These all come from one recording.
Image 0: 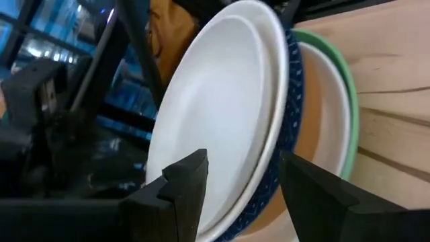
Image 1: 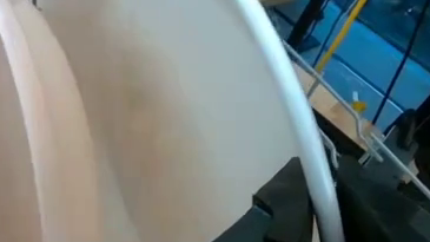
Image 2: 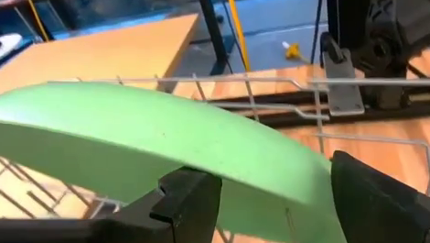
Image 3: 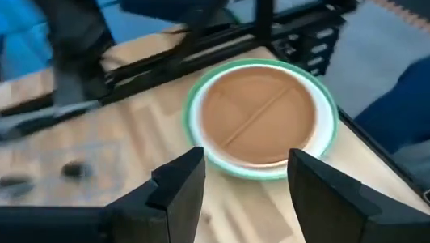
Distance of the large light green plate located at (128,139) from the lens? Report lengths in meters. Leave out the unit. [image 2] 0.089
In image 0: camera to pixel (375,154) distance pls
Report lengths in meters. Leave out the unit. 0.152
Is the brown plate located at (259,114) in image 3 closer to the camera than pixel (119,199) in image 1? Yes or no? No
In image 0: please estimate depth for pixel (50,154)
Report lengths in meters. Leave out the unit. 0.180
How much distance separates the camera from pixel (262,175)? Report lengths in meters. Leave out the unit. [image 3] 0.365
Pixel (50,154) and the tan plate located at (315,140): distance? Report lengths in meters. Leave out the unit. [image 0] 0.211
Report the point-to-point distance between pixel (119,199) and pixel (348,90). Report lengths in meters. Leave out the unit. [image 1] 2.222
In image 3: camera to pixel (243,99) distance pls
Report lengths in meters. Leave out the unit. 0.454
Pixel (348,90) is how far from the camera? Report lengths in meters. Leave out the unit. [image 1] 2.232
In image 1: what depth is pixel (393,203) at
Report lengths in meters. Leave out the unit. 0.071
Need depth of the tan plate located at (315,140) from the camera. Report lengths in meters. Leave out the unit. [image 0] 0.154
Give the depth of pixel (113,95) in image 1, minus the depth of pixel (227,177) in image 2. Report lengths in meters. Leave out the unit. 0.097
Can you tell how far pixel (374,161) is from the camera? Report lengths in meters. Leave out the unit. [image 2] 0.378
